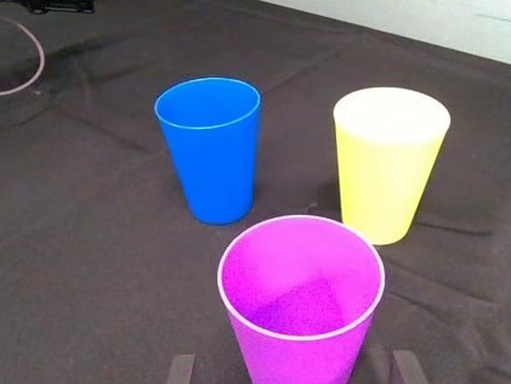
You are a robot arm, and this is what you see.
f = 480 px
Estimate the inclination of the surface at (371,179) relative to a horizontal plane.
82°.
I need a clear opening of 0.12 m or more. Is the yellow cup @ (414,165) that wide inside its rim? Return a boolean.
False
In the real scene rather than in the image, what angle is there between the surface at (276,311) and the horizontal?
81°.
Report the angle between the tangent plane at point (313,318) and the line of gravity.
9°.
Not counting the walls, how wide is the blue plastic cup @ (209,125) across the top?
0.06 m.
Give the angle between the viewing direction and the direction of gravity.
52°.
